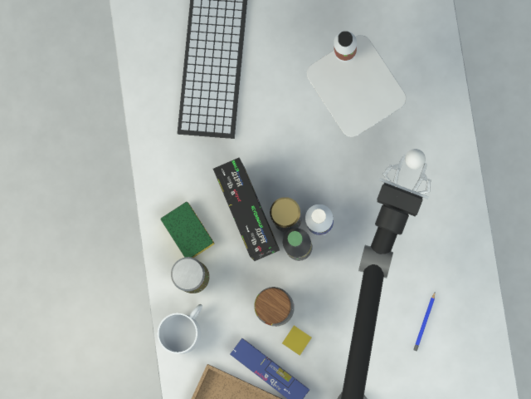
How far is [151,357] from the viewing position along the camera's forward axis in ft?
12.991

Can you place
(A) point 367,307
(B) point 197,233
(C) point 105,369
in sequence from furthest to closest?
(C) point 105,369 → (B) point 197,233 → (A) point 367,307

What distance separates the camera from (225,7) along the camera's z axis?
3.141m

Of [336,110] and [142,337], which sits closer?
[336,110]

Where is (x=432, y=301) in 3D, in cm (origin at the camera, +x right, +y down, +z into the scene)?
(36.8, 22.4, 304.4)

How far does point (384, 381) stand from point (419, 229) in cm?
34.5

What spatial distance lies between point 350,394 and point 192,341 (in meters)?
0.489

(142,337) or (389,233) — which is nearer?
(389,233)

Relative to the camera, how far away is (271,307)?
9.706ft

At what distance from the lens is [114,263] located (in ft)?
13.115

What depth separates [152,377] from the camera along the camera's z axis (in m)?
3.953

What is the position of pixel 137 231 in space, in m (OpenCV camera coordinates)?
(-0.372, 0.093, 4.004)

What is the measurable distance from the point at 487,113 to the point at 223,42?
112.9 centimetres

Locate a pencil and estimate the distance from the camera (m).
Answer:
(424, 322), 3.040 m

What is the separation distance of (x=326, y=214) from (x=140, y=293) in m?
1.149

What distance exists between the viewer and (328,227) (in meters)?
2.987

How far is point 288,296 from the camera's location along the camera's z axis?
2976 mm

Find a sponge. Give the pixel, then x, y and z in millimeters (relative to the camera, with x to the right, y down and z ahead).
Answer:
[187, 230], at (-174, 69, 3067)

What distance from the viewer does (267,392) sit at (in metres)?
3.022
